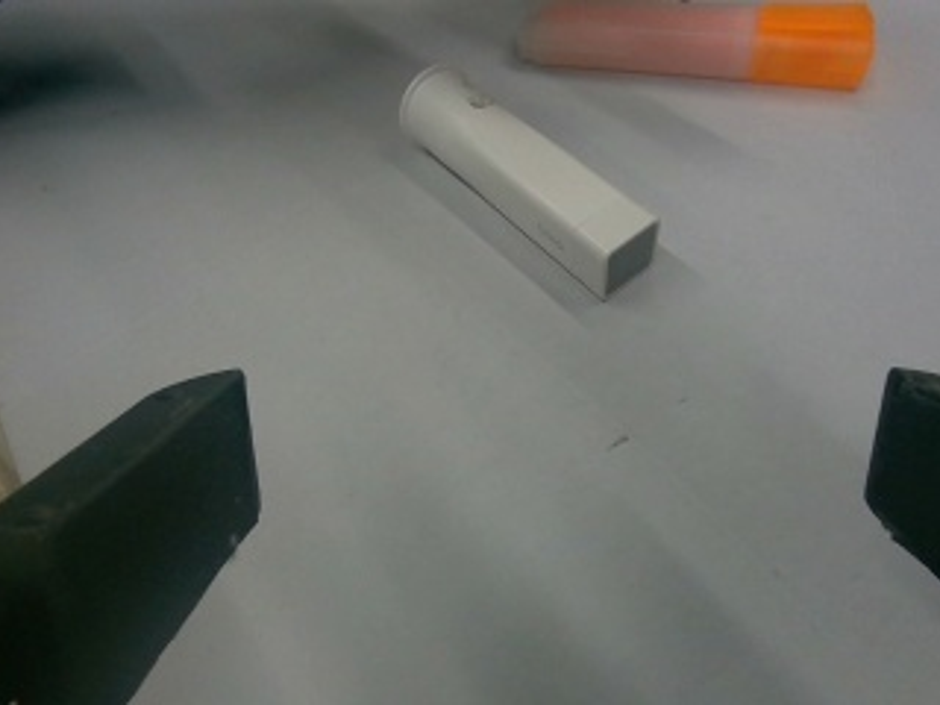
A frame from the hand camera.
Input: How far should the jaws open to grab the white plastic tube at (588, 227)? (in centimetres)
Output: The white plastic tube at (588, 227) is roughly 2.3cm across.
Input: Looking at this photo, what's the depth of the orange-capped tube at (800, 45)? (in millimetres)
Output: From the lens, the orange-capped tube at (800, 45) is about 200mm away.
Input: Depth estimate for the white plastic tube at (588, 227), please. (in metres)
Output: In this image, the depth of the white plastic tube at (588, 227) is roughly 0.160m.
